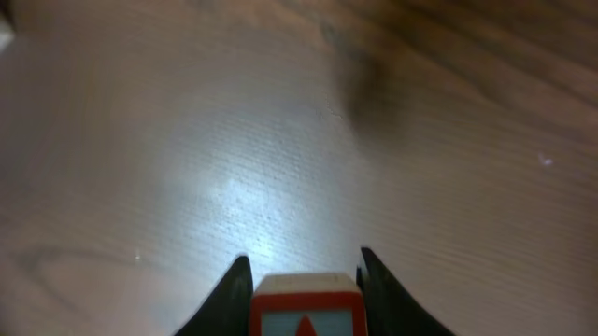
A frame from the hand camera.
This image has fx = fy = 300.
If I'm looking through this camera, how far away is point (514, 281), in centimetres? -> 19.3 cm.
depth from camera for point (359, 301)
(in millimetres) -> 76 mm.
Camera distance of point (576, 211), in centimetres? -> 17.7 cm.
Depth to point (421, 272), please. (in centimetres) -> 19.8 cm.
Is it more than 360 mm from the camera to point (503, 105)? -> No.
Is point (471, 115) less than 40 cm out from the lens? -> Yes.
